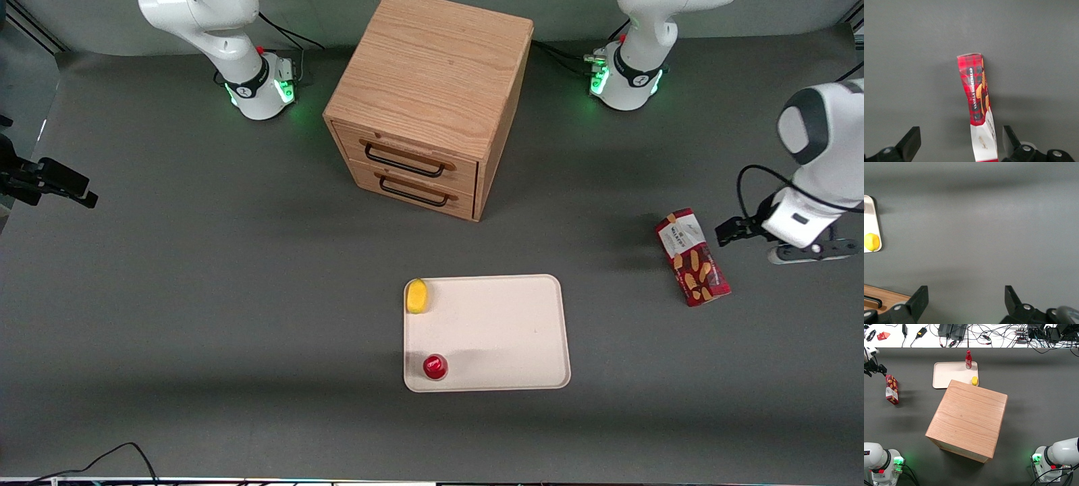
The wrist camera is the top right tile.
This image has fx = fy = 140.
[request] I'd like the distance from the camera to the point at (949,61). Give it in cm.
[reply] Around 34.0 centimeters.
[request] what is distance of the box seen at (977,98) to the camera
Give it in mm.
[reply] Around 255 millimeters.
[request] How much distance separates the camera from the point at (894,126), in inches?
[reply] Around 14.5 inches.
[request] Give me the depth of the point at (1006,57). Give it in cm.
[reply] Around 33.1 centimeters.
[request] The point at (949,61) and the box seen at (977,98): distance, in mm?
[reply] Around 131 millimeters.
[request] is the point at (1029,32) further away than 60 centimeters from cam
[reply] No.
